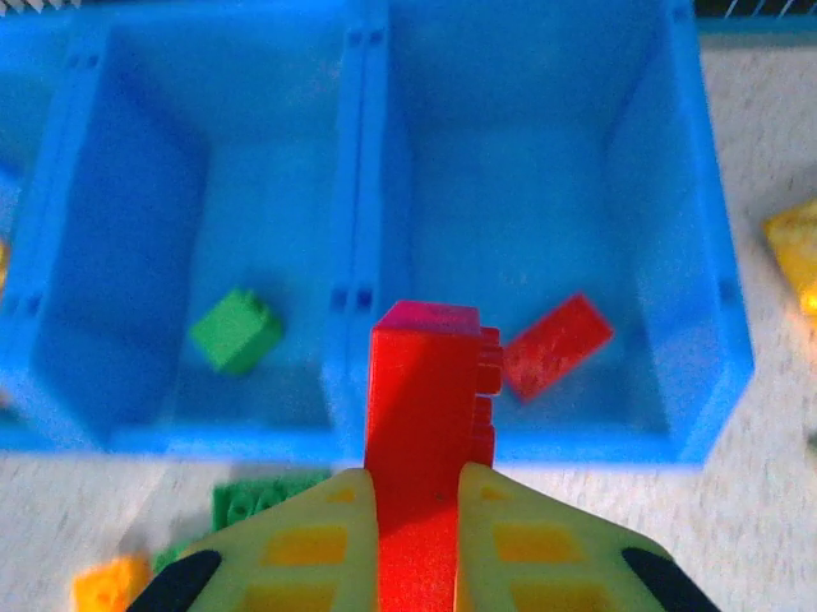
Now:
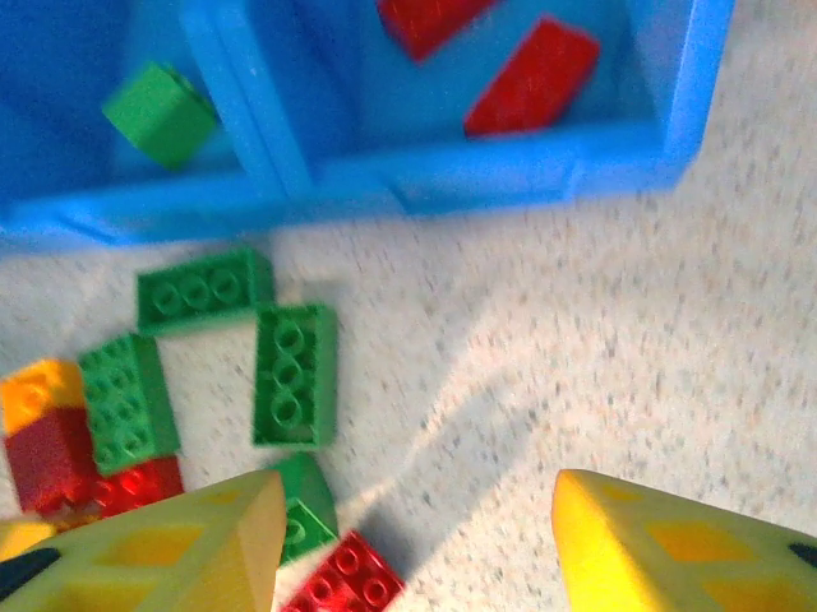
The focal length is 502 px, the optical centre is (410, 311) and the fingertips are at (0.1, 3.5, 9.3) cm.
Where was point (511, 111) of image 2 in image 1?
[531, 367]
